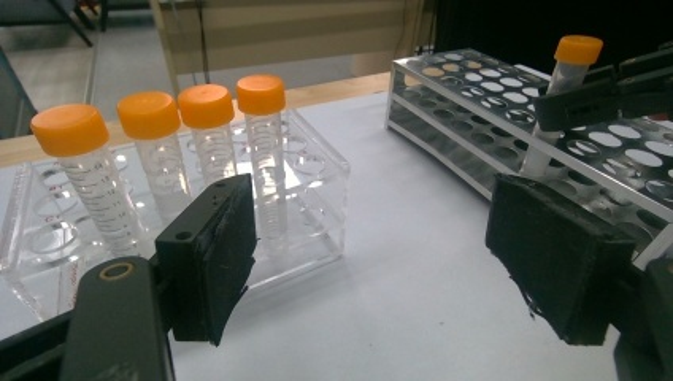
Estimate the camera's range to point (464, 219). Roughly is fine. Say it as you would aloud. two hundred sixty-five millimetres
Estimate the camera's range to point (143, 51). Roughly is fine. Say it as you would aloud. two thousand six hundred fifteen millimetres
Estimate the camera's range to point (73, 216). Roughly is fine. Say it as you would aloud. one hundred fifty-four millimetres
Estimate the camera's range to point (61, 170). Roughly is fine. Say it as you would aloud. one hundred eighty millimetres
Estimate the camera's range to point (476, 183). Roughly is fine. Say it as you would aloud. two hundred seventy-four millimetres
